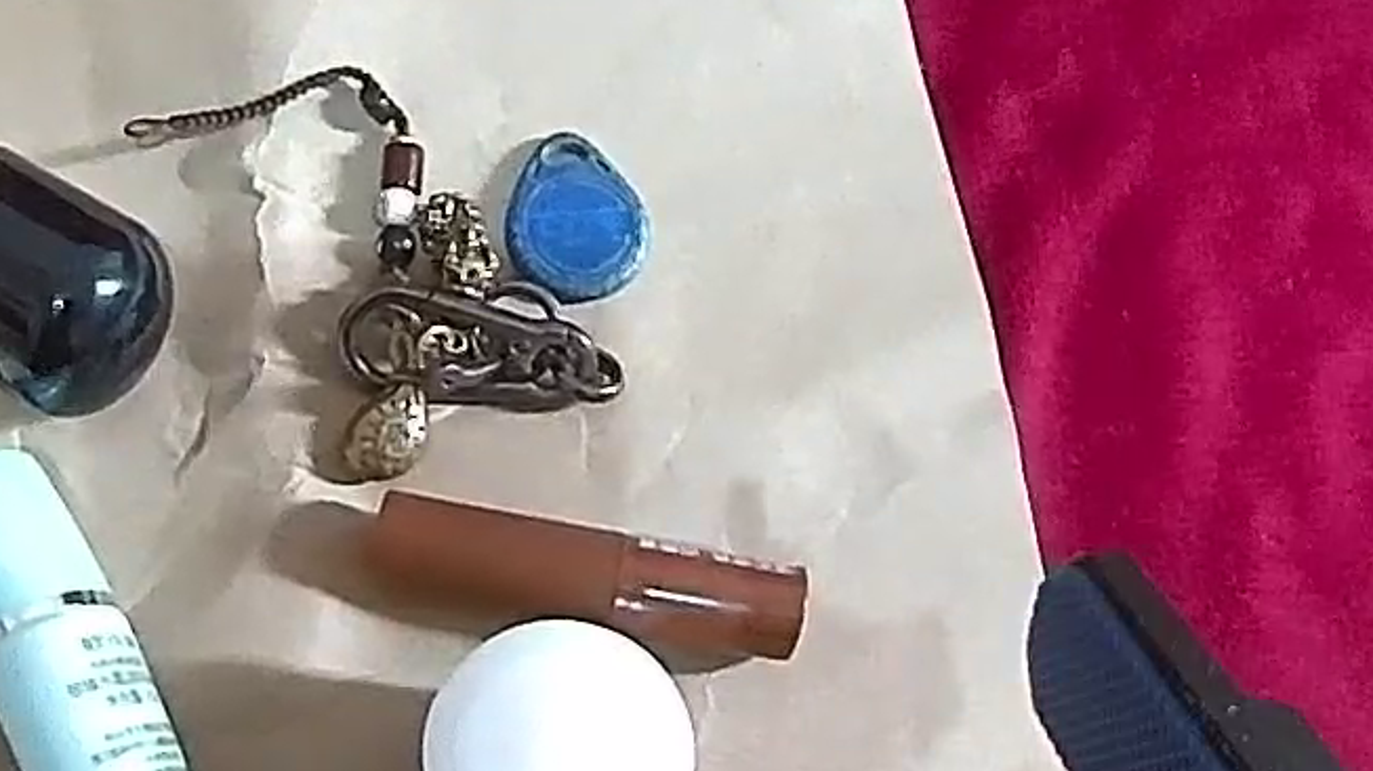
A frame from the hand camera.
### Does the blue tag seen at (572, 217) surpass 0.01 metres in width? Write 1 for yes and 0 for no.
1

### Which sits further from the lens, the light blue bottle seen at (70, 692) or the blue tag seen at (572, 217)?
blue tag

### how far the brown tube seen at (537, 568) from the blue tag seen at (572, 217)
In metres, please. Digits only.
0.068

